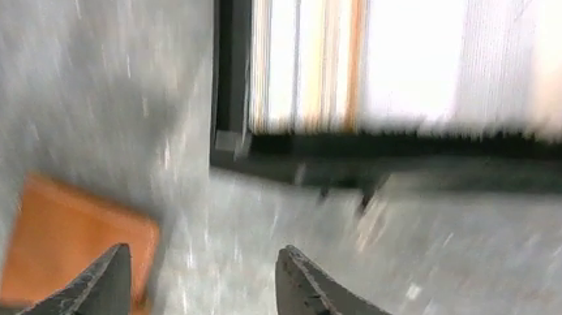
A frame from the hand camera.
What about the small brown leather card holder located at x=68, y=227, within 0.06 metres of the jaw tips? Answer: no
